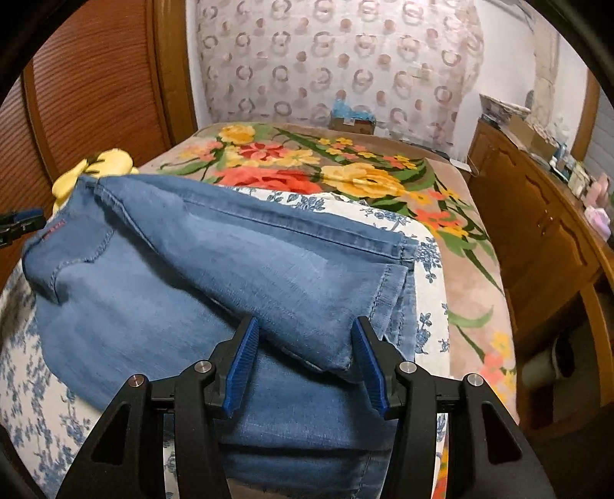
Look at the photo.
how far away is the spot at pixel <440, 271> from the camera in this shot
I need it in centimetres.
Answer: 18.9
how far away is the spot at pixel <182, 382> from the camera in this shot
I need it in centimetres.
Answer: 6.5
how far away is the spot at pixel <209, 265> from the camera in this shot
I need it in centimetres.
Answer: 13.7
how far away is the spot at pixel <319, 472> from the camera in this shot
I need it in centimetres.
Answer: 8.8
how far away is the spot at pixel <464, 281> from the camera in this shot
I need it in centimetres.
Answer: 50.2
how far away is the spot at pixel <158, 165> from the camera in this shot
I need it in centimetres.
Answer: 78.7
